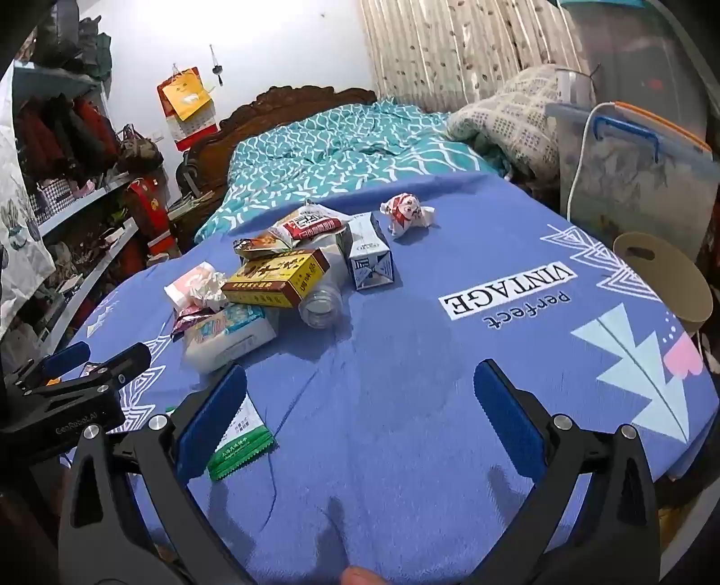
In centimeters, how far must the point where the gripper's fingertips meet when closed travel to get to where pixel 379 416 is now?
8.1

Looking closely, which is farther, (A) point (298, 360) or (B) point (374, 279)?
(B) point (374, 279)

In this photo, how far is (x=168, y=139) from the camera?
1.62 metres

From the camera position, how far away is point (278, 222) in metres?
0.29

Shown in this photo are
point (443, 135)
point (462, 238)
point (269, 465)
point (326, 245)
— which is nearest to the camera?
point (269, 465)

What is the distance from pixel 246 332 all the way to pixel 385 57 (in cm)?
247.1

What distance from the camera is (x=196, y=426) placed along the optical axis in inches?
2.62

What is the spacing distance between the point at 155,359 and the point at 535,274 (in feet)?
1.59

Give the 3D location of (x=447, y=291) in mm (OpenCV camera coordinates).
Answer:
(92, 1, 282)

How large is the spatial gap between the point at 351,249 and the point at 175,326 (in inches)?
10.08

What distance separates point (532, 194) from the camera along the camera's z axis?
0.60m

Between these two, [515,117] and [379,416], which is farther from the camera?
[515,117]

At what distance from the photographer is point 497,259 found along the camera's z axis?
307mm

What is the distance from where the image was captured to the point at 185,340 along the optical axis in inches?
9.81

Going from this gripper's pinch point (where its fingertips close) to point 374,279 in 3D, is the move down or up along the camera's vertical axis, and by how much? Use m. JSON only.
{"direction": "up", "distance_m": 0.049}

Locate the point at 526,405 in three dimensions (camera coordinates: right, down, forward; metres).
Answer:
(0.053, 0.037, 0.072)

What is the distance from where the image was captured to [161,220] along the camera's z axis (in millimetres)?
1607

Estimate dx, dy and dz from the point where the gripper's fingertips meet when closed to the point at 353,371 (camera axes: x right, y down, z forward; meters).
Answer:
(-0.006, 0.030, 0.097)

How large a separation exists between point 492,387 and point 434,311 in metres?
0.17

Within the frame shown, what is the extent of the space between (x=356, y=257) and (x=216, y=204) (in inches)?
71.11

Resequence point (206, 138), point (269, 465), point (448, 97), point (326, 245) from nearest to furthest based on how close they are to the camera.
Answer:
point (269, 465)
point (326, 245)
point (448, 97)
point (206, 138)

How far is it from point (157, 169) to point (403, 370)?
7.949 ft

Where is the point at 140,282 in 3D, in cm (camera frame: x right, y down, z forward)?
(-57.0, -2.2, 56.0)

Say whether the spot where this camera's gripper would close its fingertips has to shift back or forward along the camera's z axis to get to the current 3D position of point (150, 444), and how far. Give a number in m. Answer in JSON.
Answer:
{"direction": "back", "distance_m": 0.079}

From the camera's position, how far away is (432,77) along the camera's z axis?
1.40 meters

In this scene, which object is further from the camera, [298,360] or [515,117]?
[515,117]

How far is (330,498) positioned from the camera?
0.467ft
